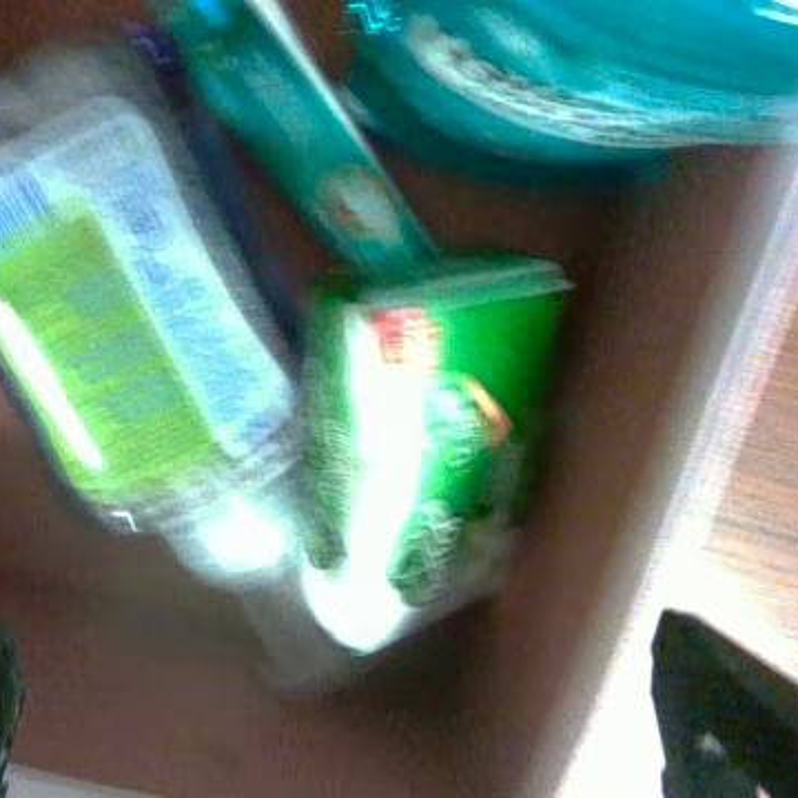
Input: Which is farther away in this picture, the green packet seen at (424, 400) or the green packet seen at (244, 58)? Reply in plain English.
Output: The green packet seen at (244, 58) sits farther back.
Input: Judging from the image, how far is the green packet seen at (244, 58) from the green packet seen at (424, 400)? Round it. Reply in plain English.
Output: About 4 inches, straight-line.
